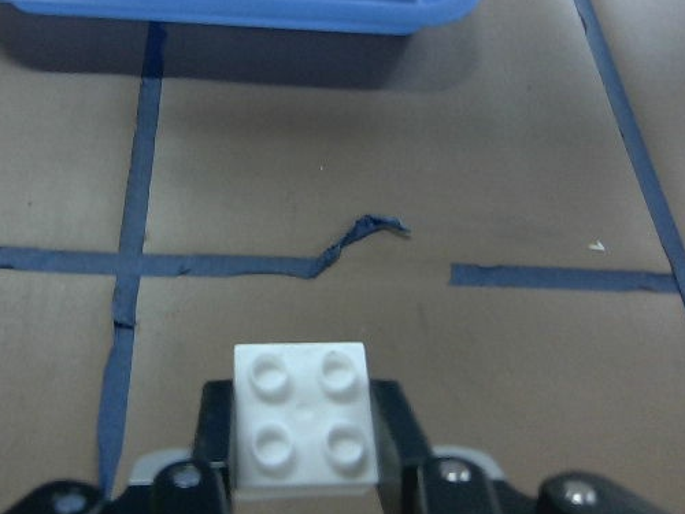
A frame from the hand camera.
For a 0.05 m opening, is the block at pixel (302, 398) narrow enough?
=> yes
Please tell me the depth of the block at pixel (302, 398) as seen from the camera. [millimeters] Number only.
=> 144
